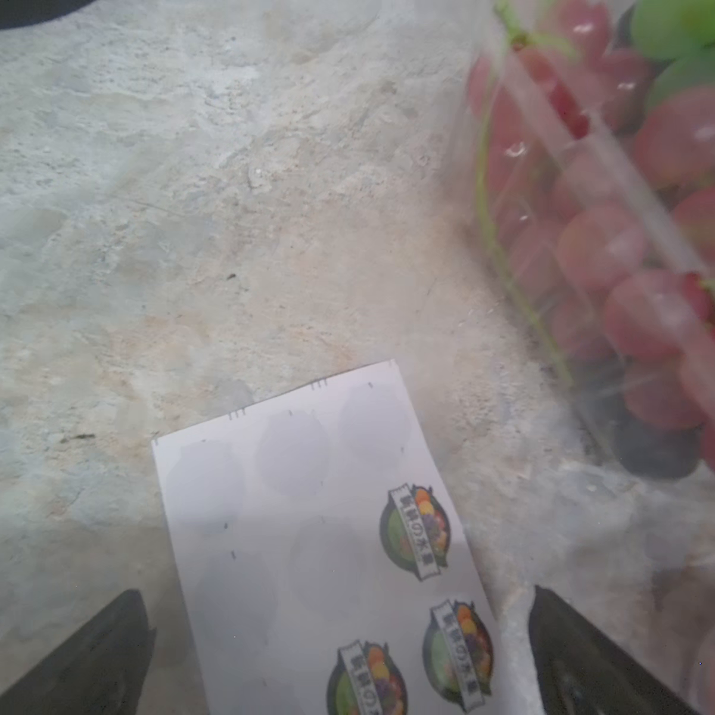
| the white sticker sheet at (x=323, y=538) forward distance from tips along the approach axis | 1.3 centimeters. |
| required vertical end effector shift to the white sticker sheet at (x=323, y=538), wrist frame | Up by 0.4 centimeters. |
